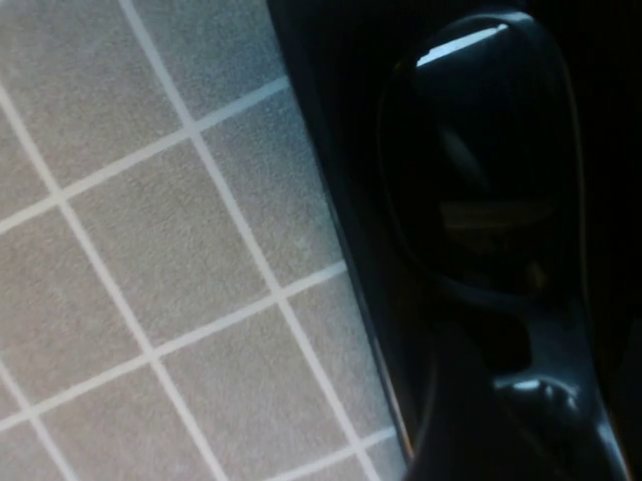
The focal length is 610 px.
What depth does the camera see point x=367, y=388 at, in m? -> Roughly 0.168 meters.
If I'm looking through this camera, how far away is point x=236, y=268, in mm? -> 163 millimeters from the camera.
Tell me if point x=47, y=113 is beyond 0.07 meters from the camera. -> yes
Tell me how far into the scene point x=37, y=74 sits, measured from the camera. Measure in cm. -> 15.5 centimeters.
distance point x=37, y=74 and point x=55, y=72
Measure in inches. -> approx 0.2 inches
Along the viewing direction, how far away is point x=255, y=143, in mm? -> Depth: 156 millimeters.
